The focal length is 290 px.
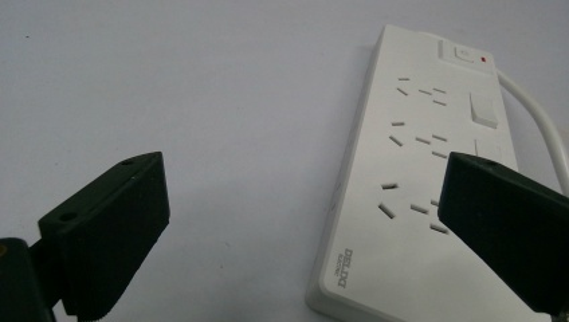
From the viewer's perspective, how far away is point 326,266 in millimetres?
112

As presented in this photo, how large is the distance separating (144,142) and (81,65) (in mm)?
88

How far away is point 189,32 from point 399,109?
6.92 inches

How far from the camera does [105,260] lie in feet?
0.209

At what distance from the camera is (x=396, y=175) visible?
5.57 inches

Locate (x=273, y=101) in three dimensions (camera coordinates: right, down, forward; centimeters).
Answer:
(-0.8, -4.1, 20.0)

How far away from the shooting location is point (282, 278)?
132 mm

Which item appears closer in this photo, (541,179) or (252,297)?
(252,297)

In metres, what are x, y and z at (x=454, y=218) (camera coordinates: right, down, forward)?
(0.051, 0.017, 0.088)

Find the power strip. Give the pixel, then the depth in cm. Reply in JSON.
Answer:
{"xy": [408, 176], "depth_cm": 14.2}

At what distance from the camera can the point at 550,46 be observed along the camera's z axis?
290 mm

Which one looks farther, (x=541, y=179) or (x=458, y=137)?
(x=541, y=179)

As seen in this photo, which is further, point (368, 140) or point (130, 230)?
point (368, 140)

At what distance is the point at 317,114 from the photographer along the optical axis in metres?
0.197

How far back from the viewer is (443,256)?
4.68 inches

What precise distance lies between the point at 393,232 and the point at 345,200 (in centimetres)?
2.4

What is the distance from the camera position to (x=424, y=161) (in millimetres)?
148

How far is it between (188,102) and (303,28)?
0.439ft
